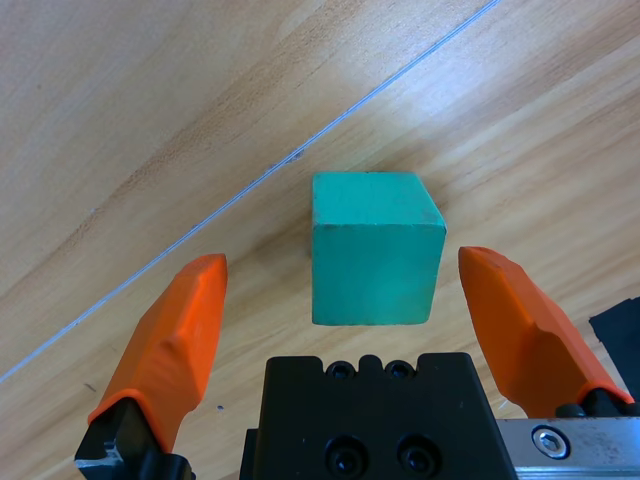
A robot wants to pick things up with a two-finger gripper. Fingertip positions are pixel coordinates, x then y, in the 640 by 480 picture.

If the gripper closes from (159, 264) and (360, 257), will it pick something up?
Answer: No

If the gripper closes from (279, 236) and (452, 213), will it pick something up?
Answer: Yes

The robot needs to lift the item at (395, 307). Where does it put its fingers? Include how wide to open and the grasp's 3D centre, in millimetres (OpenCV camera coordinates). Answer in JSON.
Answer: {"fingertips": [[265, 265], [473, 184]], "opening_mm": 85, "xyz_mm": [17, -6, 150]}

